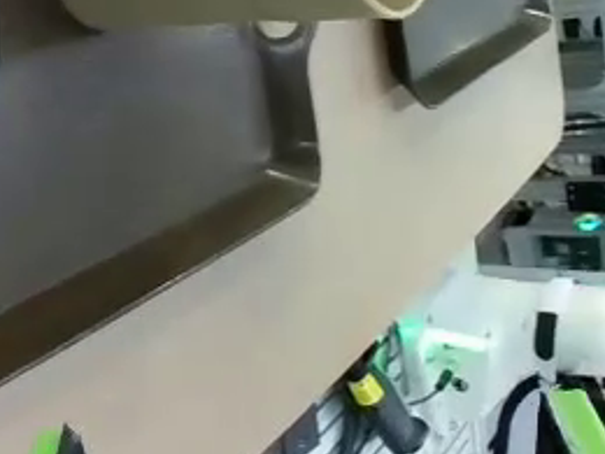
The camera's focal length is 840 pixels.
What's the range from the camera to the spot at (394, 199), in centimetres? 67.4cm
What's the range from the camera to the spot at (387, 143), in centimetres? 66.1cm
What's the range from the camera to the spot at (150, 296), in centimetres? 40.4cm
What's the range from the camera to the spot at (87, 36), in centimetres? 39.2cm
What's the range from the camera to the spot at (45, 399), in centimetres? 38.9cm
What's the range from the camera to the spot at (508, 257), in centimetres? 347.5cm
